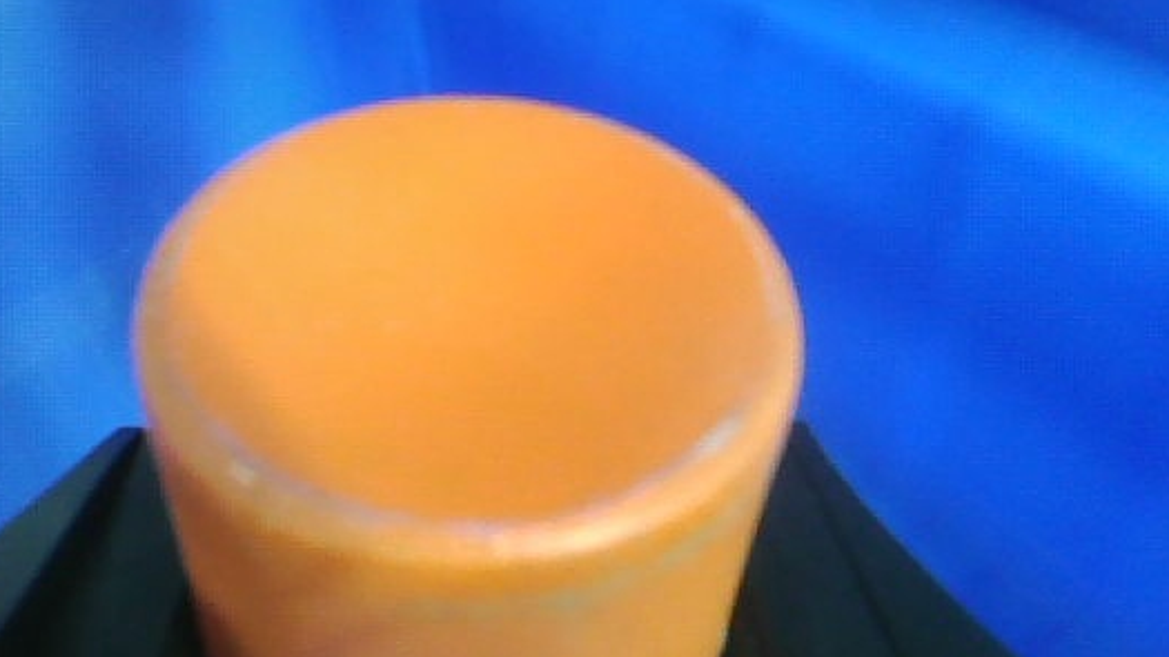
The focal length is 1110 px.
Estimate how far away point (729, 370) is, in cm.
7.6
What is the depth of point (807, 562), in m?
0.082
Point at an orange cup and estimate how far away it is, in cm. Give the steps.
Location: (470, 344)
Edge pixels: (152, 432), (784, 432)
Size in pixels = 784 - 152 = 632 px
Actual size ≈ 4.3 cm
Distance = focal length · actual size / size in pixels = 1110 · 4.3 / 632 = 7.6 cm
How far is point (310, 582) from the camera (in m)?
0.072
